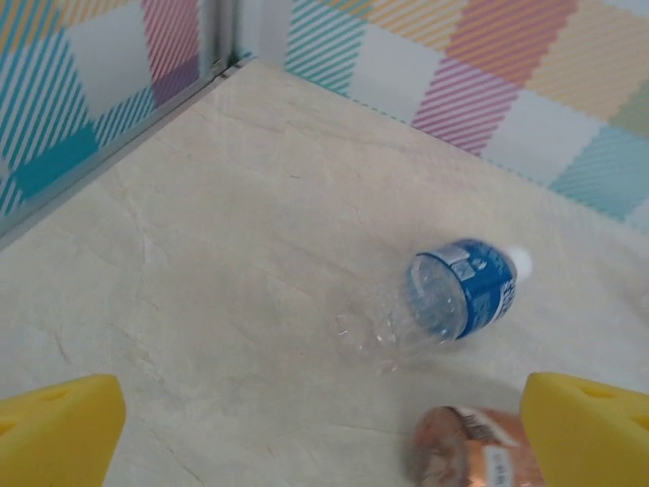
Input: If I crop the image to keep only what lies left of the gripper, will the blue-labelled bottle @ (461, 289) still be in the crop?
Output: no
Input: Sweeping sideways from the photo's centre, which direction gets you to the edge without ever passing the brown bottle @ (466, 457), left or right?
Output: left
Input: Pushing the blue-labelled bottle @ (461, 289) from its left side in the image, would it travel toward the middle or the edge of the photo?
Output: the edge
